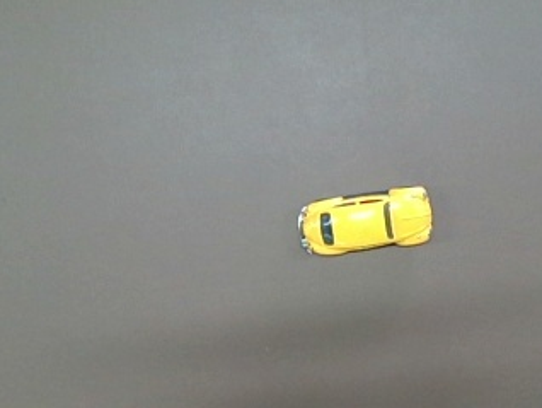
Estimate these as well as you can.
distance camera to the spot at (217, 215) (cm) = 56.6
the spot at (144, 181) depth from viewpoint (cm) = 57.0
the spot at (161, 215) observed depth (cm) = 57.0
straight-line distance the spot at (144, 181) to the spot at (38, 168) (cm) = 9.0
